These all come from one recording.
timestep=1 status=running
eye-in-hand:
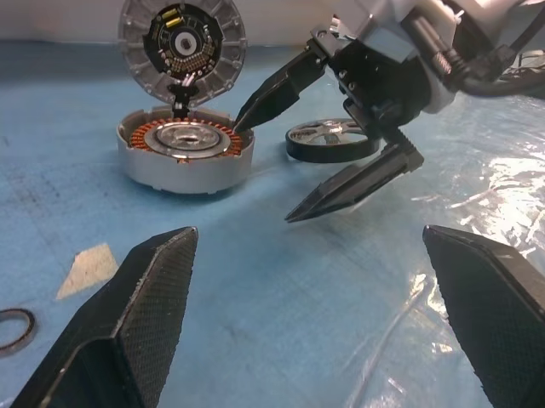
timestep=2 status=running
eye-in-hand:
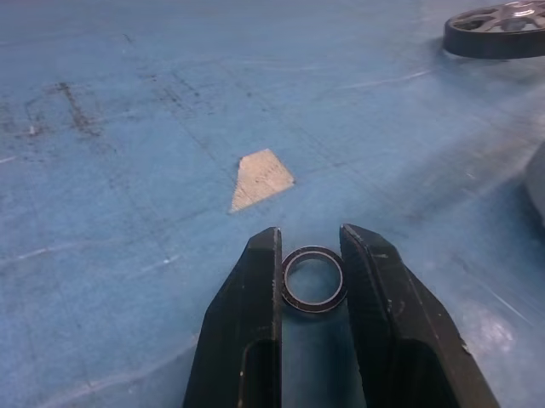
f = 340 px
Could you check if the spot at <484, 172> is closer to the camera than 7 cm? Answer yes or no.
No
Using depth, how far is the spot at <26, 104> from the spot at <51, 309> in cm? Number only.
12.4
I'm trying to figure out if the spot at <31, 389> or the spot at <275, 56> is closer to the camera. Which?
spot at <31, 389>
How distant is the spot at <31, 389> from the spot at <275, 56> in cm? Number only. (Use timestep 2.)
20.9
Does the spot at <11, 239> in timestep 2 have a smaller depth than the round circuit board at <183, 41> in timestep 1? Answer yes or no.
Yes
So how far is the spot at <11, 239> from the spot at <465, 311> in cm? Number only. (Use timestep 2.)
14.7
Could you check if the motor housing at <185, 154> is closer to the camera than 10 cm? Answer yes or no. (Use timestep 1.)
No
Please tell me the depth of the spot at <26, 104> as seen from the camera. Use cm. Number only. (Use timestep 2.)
16.6
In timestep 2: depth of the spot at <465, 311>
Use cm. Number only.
10.1
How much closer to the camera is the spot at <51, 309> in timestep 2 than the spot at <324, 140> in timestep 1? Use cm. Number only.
18.8
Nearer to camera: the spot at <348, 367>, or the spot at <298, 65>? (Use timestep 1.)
spot at <348, 367>
